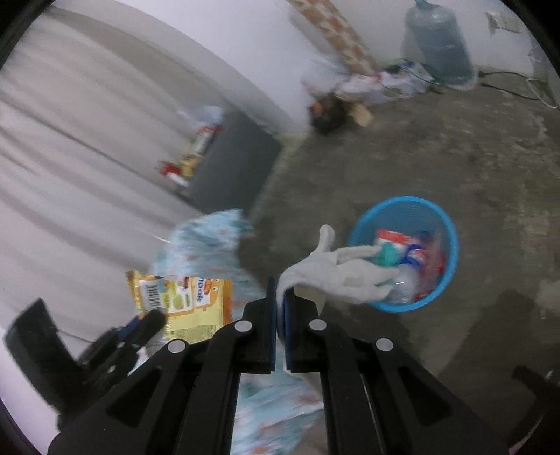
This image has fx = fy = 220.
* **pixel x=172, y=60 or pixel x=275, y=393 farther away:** pixel x=172, y=60
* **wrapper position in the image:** x=189, y=300
